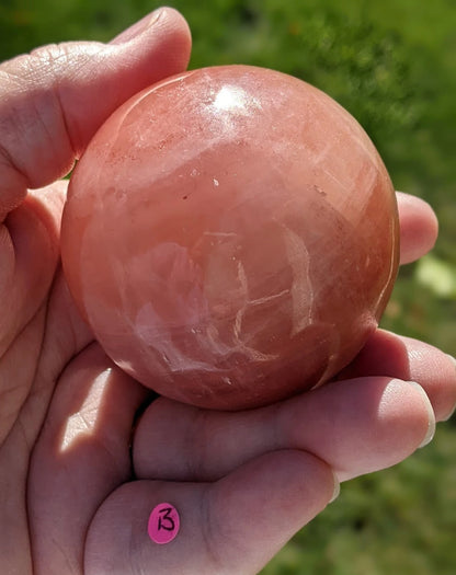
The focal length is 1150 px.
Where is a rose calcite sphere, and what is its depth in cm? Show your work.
Pixel: (229, 237)
Edge pixels: (226, 66), (239, 407)
Size in the image = √((239 - 226)² + (407 - 66)²) = 341 px
Actual size ≈ 7.6 cm
Distance = focal length × actual size / size in the image = 1150 × 7.6 / 341 = 25.6 cm
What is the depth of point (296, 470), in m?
0.264
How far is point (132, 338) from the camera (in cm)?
26.3
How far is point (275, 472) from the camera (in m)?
0.265
